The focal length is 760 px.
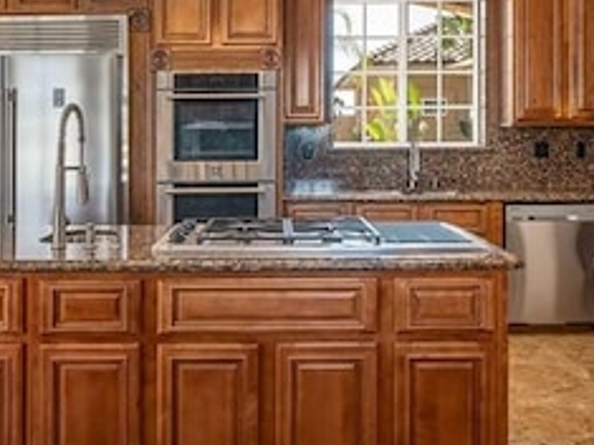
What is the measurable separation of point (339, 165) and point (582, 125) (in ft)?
5.53

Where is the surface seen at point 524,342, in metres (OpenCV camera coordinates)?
(1.43, 0.73, 5.04)

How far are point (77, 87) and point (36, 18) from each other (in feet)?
1.71

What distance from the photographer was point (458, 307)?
2.53m

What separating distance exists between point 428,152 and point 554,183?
36.1 inches

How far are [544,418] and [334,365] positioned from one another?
164 centimetres

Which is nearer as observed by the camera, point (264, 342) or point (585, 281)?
point (264, 342)

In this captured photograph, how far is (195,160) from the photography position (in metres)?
4.71

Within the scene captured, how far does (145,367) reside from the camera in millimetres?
2510

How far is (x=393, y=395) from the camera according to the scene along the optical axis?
256 cm

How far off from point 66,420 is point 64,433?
0.04 meters

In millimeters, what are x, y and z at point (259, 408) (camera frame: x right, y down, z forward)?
(-129, 587, 2550)

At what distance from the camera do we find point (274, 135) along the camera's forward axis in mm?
4697

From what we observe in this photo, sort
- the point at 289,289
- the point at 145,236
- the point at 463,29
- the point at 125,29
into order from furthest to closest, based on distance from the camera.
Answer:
the point at 463,29, the point at 125,29, the point at 145,236, the point at 289,289

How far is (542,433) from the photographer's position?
3.57m

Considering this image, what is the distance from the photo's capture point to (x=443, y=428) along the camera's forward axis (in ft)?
8.48

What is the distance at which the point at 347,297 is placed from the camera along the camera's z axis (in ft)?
8.25

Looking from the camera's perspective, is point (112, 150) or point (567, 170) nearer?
point (112, 150)

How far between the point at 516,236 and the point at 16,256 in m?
3.49

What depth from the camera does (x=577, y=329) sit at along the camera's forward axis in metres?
5.25

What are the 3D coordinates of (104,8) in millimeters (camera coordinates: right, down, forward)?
(-1221, -1356, 4660)

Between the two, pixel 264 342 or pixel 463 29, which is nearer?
pixel 264 342

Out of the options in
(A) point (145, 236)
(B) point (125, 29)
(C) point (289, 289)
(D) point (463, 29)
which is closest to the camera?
(C) point (289, 289)
